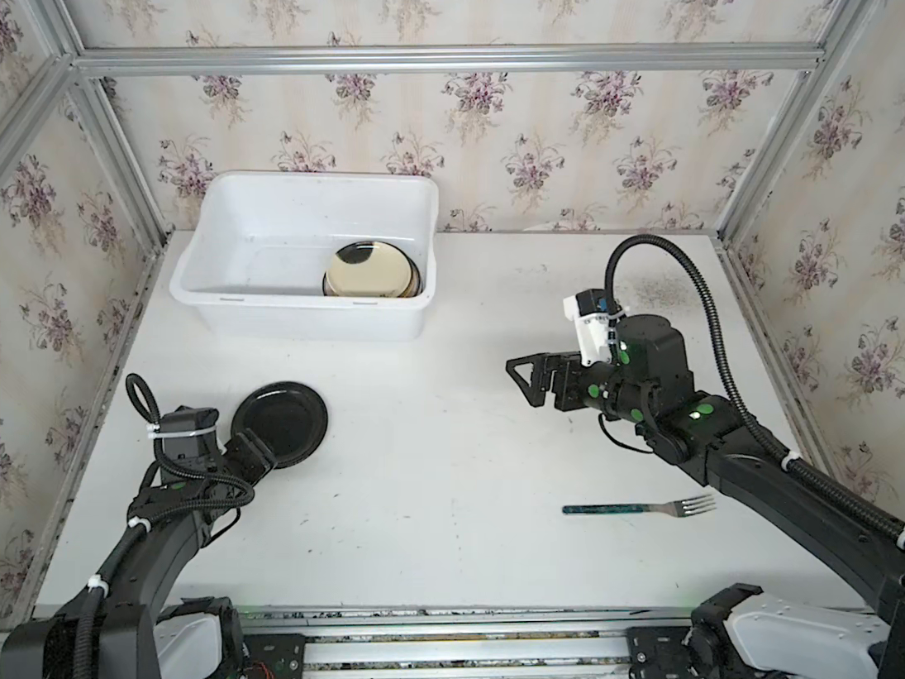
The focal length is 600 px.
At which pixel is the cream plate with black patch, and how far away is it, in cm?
(361, 270), 110.3 cm
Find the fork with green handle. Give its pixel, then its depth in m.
(692, 504), 0.872 m
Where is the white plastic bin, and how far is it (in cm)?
(251, 264), 119.0 cm
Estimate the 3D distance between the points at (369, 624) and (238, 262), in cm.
70.2
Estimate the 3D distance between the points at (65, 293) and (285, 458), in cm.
45.2
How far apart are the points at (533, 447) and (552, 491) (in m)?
0.080
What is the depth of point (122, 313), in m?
1.149
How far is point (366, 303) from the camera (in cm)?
93.4
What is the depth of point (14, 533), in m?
0.836
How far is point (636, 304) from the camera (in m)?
1.134
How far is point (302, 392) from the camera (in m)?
0.956
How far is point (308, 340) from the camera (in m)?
1.067
